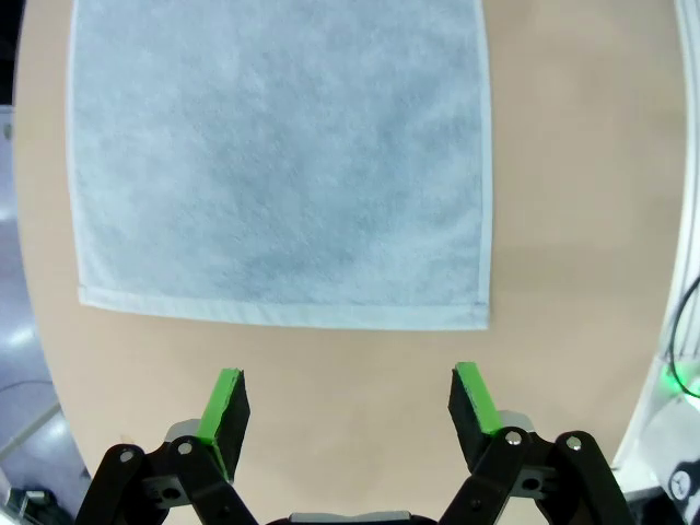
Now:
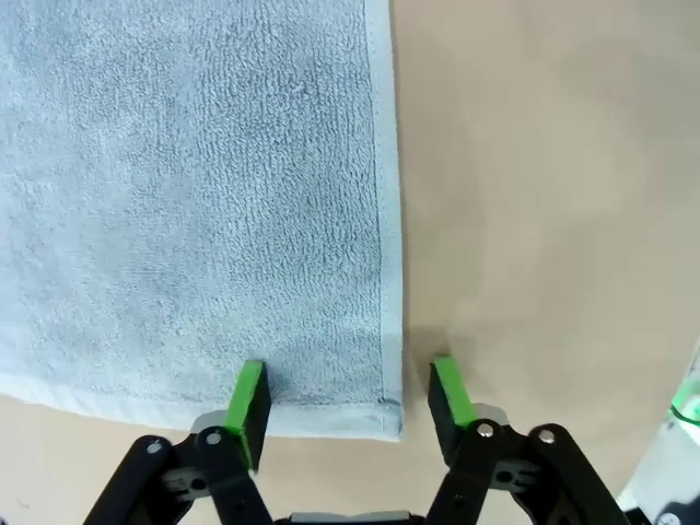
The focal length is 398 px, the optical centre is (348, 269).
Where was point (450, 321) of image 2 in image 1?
[517, 253]
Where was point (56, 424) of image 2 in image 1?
[228, 339]
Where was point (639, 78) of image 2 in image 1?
[615, 125]
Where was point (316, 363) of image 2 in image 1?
[444, 276]
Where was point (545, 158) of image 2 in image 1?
[564, 167]
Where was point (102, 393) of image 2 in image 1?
[289, 304]
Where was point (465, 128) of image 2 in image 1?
[525, 152]
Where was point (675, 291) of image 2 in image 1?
[647, 248]
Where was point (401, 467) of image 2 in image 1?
[485, 358]
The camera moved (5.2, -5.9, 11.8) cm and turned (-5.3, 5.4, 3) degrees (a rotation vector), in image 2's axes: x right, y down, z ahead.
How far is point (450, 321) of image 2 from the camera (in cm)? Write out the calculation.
Same point in image 1: (517, 253)
Lens distortion: too large to triangulate
Estimated depth ≈ 14.0 cm
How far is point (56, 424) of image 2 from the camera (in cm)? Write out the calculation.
Same point in image 1: (228, 339)
Lens distortion: too large to triangulate
Estimated depth ≈ 17.5 cm
